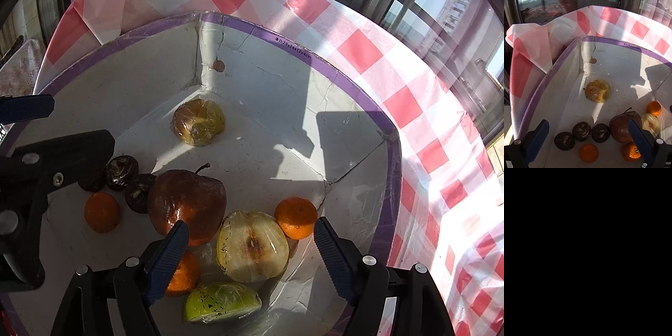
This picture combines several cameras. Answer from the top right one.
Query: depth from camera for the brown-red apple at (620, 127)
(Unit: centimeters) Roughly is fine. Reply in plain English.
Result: 16 centimeters from the camera.
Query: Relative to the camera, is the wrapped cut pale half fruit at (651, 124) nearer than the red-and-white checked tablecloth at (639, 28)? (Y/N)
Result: Y.
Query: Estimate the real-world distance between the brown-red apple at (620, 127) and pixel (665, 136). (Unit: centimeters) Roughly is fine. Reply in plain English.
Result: I'd say 13 centimeters.
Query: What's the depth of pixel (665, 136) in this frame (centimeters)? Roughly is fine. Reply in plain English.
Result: Close to 16 centimeters.
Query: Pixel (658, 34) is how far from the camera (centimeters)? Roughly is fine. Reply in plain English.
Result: I'd say 28 centimeters.
